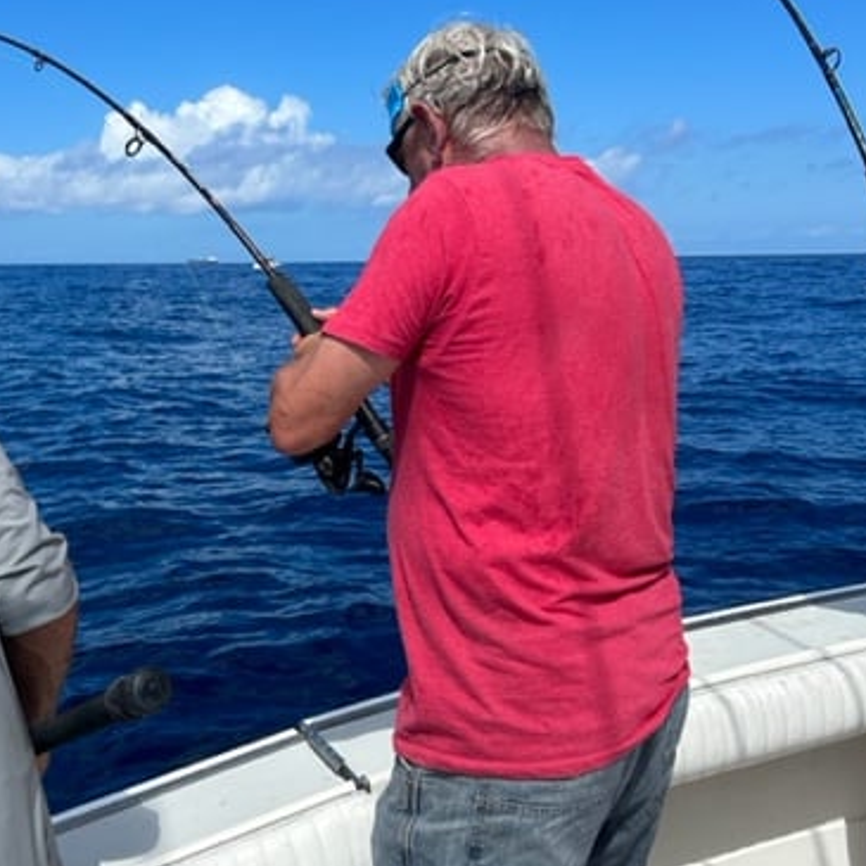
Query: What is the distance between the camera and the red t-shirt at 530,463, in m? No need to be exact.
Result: 1.6 metres.
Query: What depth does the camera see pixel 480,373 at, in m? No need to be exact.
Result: 1.6 metres.
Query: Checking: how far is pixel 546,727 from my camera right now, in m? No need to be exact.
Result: 1.7 metres.
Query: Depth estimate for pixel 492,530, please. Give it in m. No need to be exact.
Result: 1.7 metres.
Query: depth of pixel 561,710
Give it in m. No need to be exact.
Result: 1.7 metres.
